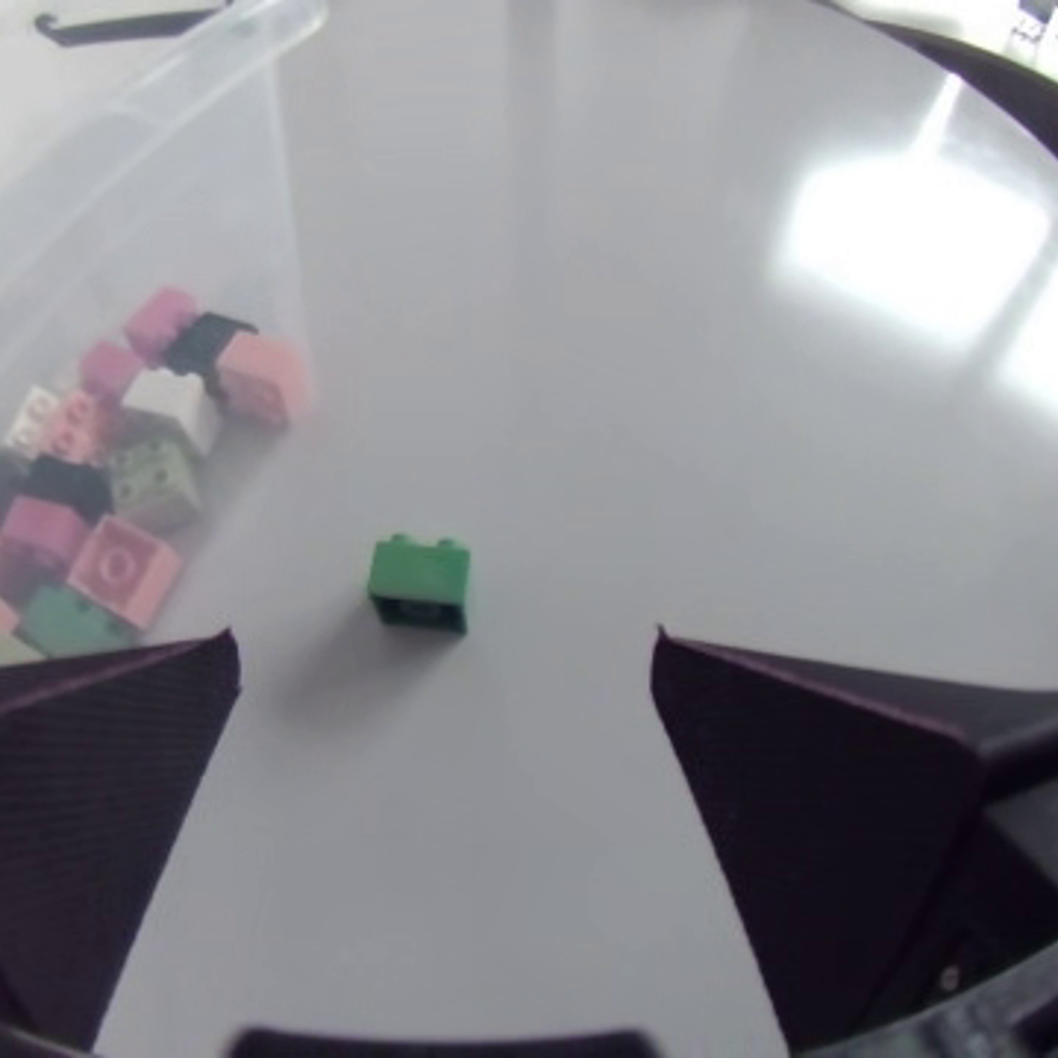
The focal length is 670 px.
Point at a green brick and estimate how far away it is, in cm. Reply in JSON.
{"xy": [421, 571], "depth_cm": 21.0}
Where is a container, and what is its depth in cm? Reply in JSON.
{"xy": [54, 180], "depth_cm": 10.5}
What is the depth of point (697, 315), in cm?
30.0
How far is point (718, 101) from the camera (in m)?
0.41
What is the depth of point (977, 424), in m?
0.26
